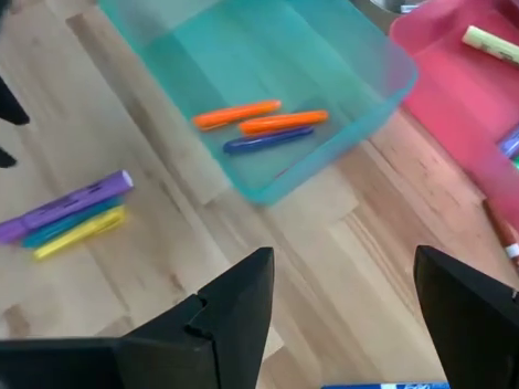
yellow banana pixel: No yellow banana visible.
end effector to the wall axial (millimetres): Not visible.
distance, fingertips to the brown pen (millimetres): 266
